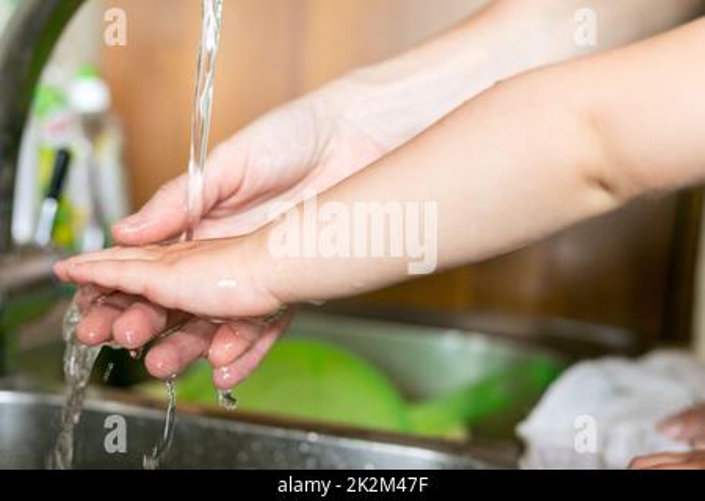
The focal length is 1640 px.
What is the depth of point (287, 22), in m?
1.863
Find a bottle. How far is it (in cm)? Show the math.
Position in the image: (99, 157)
Edge pixels: (90, 68), (107, 241)
Size in pixels = √((107 − 90)² + (241 − 68)²) = 174 px
Physical size ≈ 17.0 cm
Distance from the camera = focal length × physical size ÷ size in pixels = 1640 × 17.0 ÷ 174 = 160.2 cm
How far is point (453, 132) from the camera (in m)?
0.785
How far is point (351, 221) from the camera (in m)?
0.782
